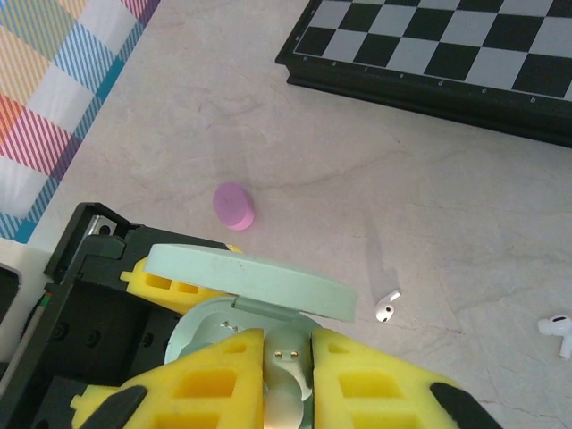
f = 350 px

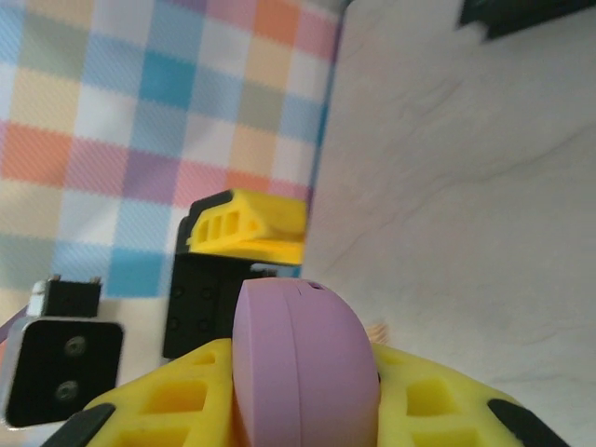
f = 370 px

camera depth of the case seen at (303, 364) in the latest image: 6.2cm
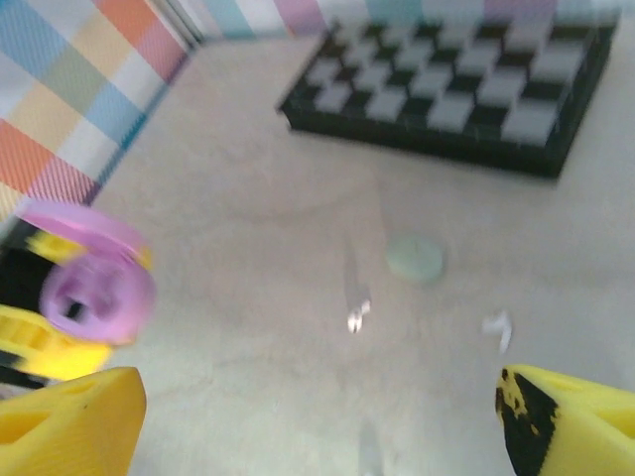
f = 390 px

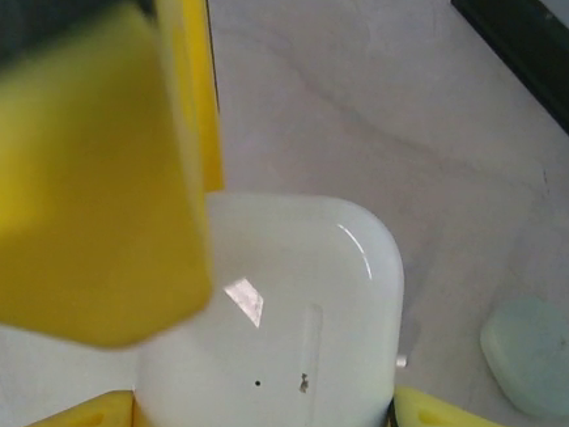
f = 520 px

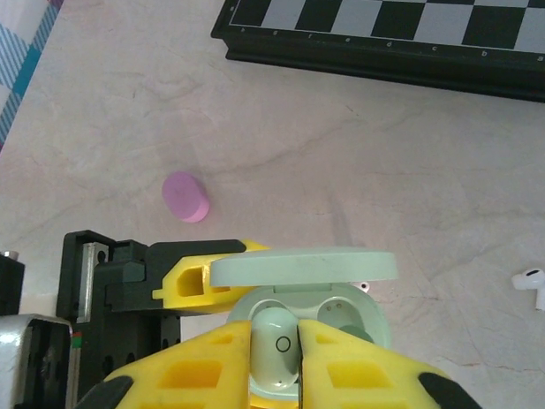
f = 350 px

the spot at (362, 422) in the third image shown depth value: 35.4cm
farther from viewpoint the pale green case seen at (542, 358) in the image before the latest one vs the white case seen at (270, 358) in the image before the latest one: the pale green case
